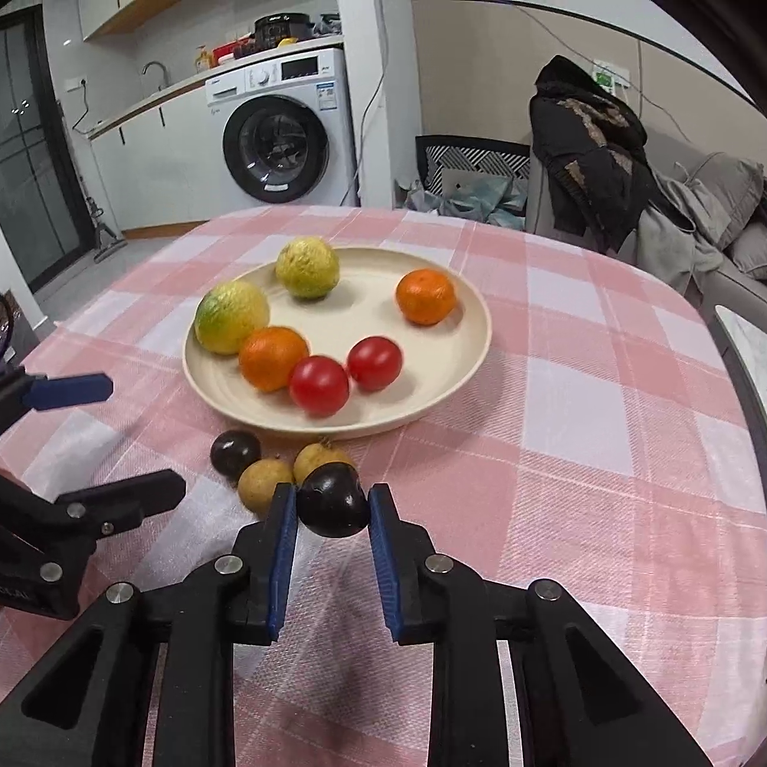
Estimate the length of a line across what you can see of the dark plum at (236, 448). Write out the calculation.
True span ≈ 2.6 cm
Edge pixels: (216, 471), (252, 433)
Span in pixels = √((252 - 216)² + (471 - 433)²) = 52 px
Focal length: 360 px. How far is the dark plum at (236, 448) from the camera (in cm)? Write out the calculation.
Distance from the camera = focal length · true span / span in pixels = 360 · 2.6 / 52 = 18.0 cm
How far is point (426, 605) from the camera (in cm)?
6.7
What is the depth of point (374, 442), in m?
0.18
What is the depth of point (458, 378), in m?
0.18
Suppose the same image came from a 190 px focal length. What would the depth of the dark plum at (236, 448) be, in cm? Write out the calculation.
Distance from the camera = focal length · true span / span in pixels = 190 · 2.6 / 52 = 9.5 cm
